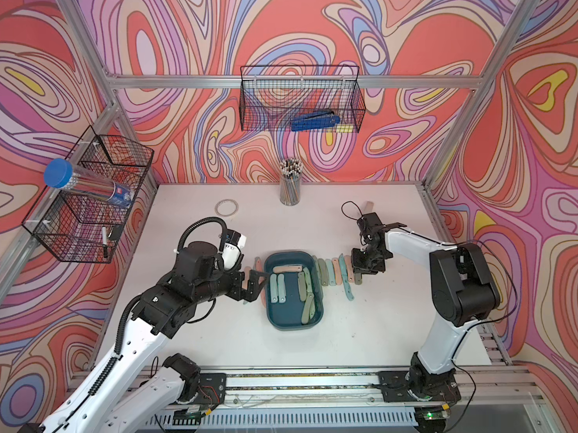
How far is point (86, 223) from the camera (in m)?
0.767
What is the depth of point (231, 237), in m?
0.618
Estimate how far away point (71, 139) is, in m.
0.763
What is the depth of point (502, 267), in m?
0.858
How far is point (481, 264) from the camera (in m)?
0.521
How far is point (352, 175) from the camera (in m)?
1.251
